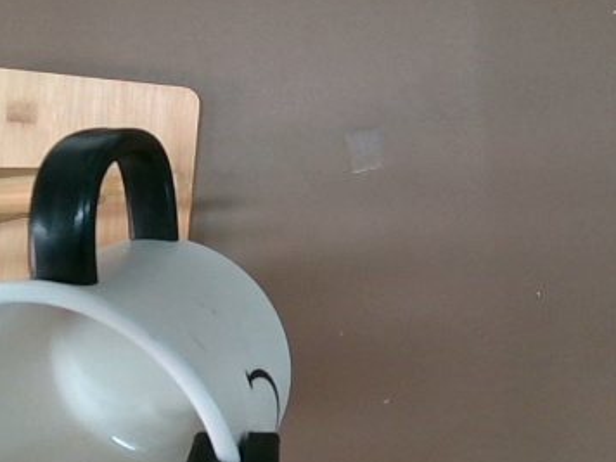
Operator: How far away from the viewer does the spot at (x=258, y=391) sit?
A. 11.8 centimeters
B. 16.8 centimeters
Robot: B
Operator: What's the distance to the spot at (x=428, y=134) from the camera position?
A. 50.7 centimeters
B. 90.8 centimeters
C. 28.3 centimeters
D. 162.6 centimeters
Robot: A
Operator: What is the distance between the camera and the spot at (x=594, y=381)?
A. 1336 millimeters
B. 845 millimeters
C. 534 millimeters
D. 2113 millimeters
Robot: C
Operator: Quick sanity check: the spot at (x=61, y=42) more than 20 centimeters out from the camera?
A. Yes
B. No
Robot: A
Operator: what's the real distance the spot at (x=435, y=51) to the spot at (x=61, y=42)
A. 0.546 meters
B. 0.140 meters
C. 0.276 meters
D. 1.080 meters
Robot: C
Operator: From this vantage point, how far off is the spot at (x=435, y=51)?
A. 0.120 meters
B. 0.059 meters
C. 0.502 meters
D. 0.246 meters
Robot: C
